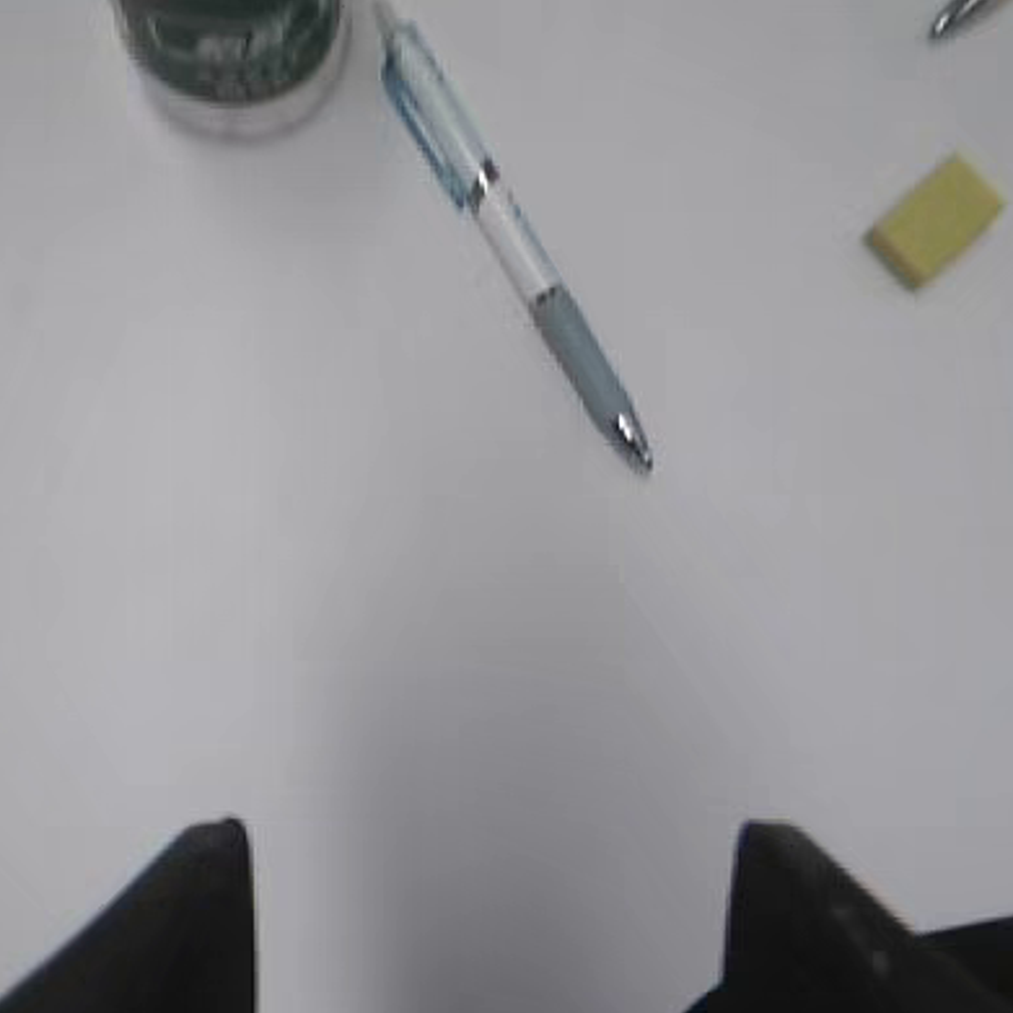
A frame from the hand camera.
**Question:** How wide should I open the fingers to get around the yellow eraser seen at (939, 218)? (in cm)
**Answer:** approx. 2.2 centimetres

